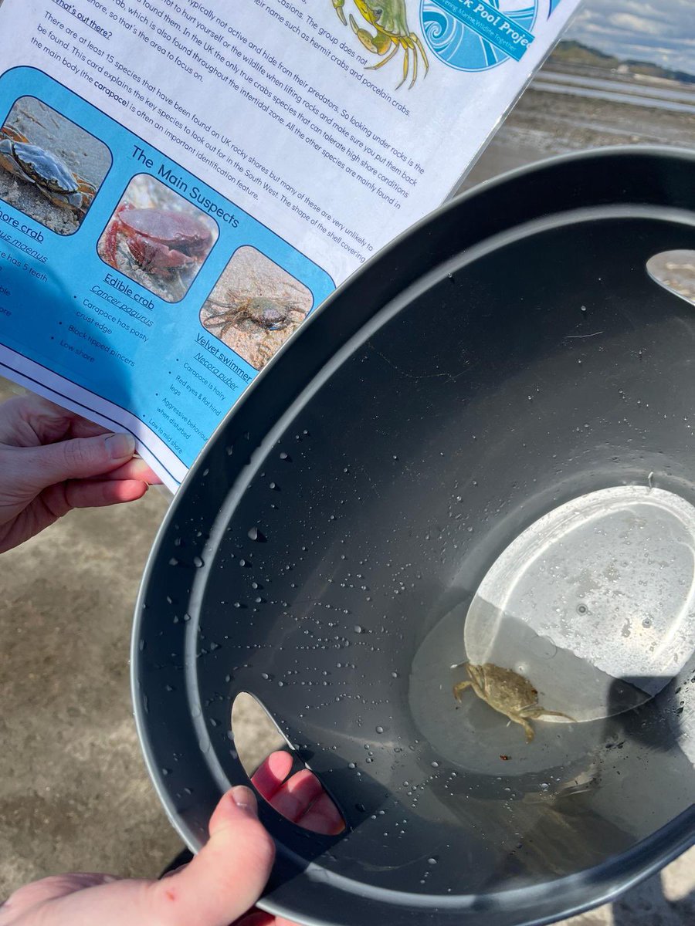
Q: How long is the small crab at 506,694 in actual size?
A: 63 mm
Q: Depth to the small crab at 506,694, please.
A: 462 mm
